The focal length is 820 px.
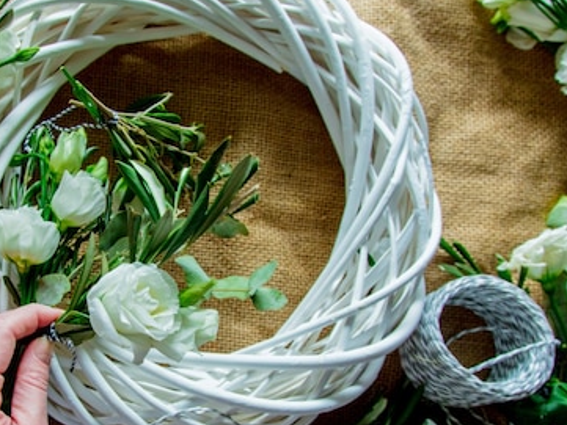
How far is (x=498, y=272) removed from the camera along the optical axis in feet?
2.97

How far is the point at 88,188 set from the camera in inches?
24.6

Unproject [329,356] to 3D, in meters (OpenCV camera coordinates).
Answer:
(0.04, 0.13, 0.71)

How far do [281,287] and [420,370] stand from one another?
0.55ft

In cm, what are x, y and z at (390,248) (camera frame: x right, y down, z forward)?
(10, 3, 77)

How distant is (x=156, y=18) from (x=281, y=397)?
1.31ft

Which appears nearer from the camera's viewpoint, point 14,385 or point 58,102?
point 14,385

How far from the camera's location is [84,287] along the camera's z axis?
0.65m

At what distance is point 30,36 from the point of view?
771 millimetres

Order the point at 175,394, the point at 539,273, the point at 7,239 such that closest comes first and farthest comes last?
the point at 7,239
the point at 175,394
the point at 539,273

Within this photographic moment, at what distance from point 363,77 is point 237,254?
0.23 m

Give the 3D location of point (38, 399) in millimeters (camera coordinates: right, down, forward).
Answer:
(-200, 153, 647)

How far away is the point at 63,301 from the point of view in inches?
31.6

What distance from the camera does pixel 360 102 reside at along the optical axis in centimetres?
81

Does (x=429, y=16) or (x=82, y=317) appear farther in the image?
(x=429, y=16)

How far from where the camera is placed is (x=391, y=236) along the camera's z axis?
77cm

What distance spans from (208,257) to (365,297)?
182mm

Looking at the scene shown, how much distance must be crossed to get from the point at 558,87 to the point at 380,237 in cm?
33

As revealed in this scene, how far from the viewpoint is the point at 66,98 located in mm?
865

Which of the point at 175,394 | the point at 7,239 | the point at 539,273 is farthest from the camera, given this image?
the point at 539,273

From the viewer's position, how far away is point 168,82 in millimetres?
889

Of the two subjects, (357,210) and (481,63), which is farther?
(481,63)

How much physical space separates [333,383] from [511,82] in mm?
431
